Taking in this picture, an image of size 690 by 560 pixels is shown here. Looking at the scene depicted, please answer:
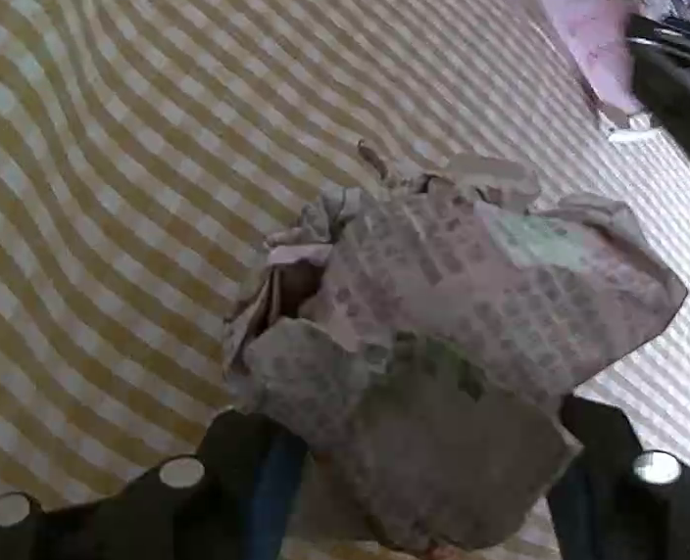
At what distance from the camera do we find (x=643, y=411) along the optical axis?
238 millimetres

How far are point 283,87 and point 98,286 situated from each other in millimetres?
81

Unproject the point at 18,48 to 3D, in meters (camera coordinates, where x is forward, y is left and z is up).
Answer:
(0.108, 0.072, 0.047)

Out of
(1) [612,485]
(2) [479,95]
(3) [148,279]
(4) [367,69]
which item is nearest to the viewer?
(1) [612,485]

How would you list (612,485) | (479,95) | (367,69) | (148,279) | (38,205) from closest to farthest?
1. (612,485)
2. (38,205)
3. (148,279)
4. (367,69)
5. (479,95)

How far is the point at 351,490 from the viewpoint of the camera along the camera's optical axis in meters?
0.093

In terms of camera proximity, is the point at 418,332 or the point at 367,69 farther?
the point at 367,69

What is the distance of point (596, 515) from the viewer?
0.240 feet

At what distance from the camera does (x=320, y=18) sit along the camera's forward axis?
185mm

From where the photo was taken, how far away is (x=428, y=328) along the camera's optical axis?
0.288 ft

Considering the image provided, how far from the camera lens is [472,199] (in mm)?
103

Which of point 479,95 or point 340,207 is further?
point 479,95

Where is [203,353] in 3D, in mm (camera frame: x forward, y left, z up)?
(137, 33, -17)

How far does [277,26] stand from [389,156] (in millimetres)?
54

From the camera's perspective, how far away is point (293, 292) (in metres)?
0.109

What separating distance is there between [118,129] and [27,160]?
0.031 meters

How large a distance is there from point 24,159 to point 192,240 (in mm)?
46

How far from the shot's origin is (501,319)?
0.282ft

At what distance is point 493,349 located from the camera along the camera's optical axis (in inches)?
3.32

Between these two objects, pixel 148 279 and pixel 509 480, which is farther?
pixel 148 279

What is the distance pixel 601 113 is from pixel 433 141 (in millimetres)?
142

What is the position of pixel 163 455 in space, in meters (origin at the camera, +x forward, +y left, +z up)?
(0.125, 0.041, -0.039)

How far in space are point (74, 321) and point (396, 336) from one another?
2.90 inches
